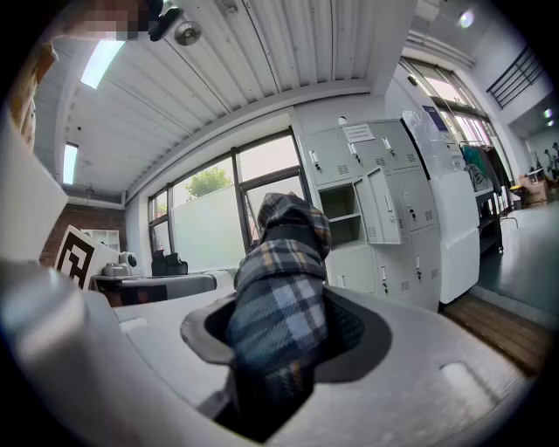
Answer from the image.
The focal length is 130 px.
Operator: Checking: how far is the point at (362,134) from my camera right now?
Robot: ~0.814 meters
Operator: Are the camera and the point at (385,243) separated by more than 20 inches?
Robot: Yep
